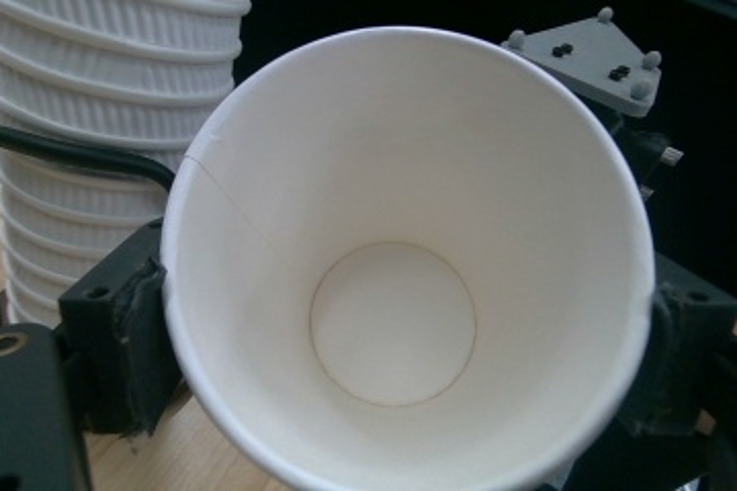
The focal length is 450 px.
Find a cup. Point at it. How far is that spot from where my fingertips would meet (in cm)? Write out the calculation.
Where the fingertips would meet: at (387, 253), depth ≈ 11.2 cm
Cup: at (406, 269), depth ≈ 14.3 cm
Ahead = object depth − fingertip depth = 14.3 − 11.2 = 3.1 cm
Right of the fingertips ≈ 0.9 cm
Down from the fingertips ≈ 0.5 cm
Distance = √(ahead² + right² + down²) = √(3.1² + 0.9² + 0.5²) = 3.3 cm
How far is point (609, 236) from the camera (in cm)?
8.2
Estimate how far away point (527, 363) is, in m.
0.095
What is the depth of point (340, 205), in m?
0.126
